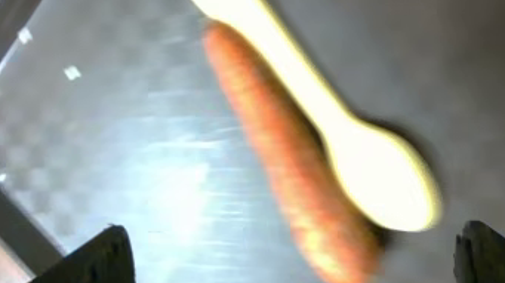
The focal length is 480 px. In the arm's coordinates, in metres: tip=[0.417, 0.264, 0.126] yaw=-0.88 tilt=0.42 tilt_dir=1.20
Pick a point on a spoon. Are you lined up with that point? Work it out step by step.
Spoon: at (381, 168)
Spot straight below the gripper: (344, 151)
Error right in the picture ≈ 0.016 m
Error up in the picture ≈ -0.006 m
Picture right, in the arm's axes = (cos(yaw), sin(yaw)) = (cos(-0.88), sin(-0.88)) = (0.637, -0.771)
Picture up, in the arm's axes = (-sin(yaw), cos(yaw)) = (0.771, 0.637)
Move = error right * picture right + error up * picture up = 0.016 * (0.637, -0.771) + (-0.006) * (0.771, 0.637) = (0.006, -0.016) m
Target = tip + move = (0.417, 0.264) + (0.006, -0.016) = (0.423, 0.248) m
Length of the move = sqrt(0.006^2 + (-0.016)^2) = 0.017 m
Lined up (within 0.02 m)? 0.017 < 0.02, so yes
